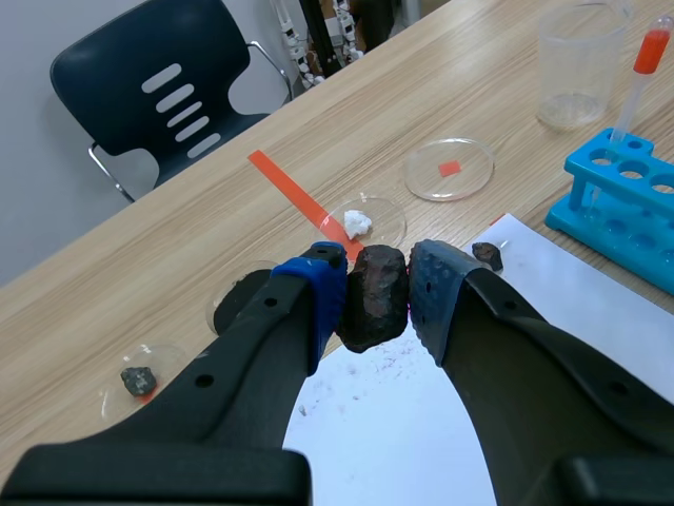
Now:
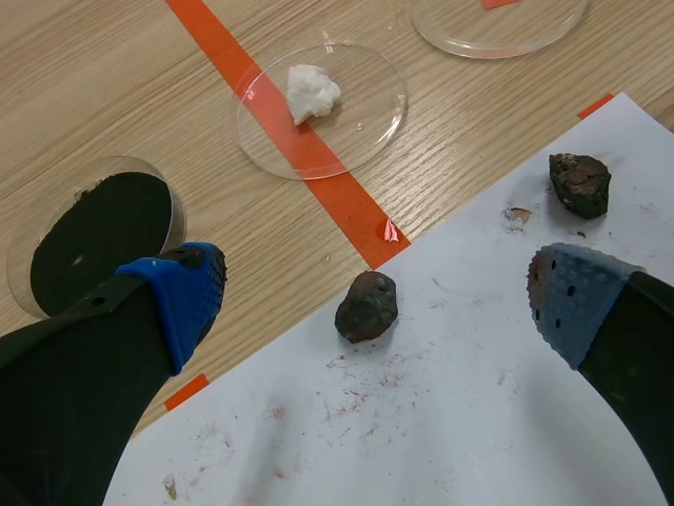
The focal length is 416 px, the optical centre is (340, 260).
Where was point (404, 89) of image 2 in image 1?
[404, 218]
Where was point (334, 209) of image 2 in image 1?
hidden
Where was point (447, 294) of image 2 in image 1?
hidden
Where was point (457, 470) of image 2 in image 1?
[439, 385]
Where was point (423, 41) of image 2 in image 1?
[412, 194]
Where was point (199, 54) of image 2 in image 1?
[293, 207]
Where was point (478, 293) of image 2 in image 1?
hidden
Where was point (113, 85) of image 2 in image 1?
[246, 226]
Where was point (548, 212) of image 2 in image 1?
hidden
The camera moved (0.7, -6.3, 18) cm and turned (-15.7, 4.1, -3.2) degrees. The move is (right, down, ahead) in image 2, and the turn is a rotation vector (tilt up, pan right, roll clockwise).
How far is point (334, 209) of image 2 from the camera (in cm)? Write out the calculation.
Same point in image 1: hidden, so can't triangulate
Depth by eye: about 19.0 cm
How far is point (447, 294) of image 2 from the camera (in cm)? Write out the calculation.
Same point in image 1: hidden, so can't triangulate
Depth by eye: about 16.4 cm
